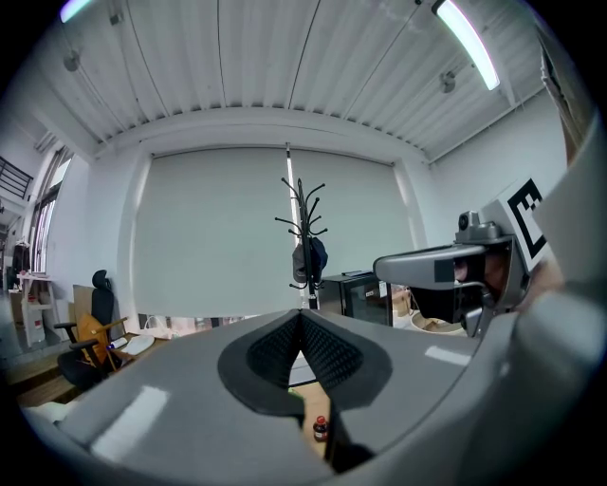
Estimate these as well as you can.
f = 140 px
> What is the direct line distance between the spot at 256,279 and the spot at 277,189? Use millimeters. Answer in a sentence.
The direct distance between the spot at 256,279 and the spot at 277,189 works out to 939 millimeters.
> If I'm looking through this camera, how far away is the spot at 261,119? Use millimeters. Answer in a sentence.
The spot at 261,119 has a depth from the camera of 1248 millimeters.
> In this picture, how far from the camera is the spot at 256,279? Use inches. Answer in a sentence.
The distance from the camera to the spot at 256,279 is 49.2 inches.
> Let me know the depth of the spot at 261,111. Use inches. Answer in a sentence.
The distance between the lens and the spot at 261,111 is 49.3 inches.
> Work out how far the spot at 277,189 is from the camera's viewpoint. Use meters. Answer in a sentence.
The distance from the camera to the spot at 277,189 is 1.458 meters.
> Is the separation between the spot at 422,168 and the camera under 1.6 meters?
No
